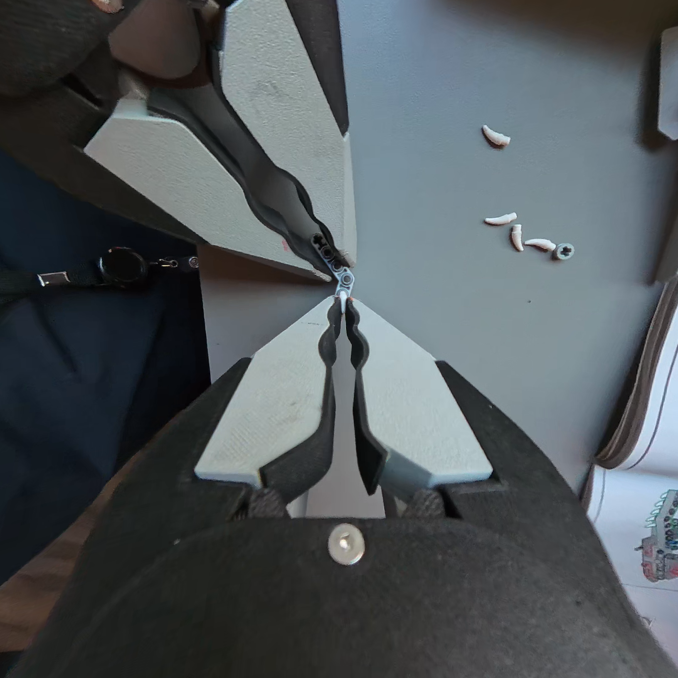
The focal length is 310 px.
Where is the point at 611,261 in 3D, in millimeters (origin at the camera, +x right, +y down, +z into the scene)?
(132, -37, 146)

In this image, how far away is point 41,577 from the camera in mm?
1485

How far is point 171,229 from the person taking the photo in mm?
105

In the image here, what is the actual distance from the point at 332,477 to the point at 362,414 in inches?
6.17

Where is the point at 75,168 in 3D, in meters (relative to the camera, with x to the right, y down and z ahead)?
(-0.072, -0.047, 0.085)

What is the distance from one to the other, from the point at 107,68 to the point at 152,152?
0.018 metres

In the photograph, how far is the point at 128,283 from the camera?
0.757 ft

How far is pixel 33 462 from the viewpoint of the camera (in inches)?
7.86

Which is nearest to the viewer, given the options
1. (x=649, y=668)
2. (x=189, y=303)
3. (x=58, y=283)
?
(x=649, y=668)

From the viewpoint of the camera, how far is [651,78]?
0.121 metres

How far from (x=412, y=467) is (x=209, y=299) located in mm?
153

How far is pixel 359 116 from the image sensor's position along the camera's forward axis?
13.9 cm

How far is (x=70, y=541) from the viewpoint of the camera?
1397mm

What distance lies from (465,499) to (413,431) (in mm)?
17

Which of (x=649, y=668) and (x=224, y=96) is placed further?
(x=224, y=96)

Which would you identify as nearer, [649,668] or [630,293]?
[649,668]

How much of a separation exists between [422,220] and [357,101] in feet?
0.198

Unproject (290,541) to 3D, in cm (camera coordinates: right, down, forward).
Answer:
(-0.8, 3.3, 5.1)

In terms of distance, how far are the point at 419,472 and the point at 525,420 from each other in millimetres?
150

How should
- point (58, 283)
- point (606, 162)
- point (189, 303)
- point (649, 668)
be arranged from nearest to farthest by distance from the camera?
point (649, 668) → point (606, 162) → point (58, 283) → point (189, 303)

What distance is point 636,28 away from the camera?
4.57 inches

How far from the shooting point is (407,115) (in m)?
0.137
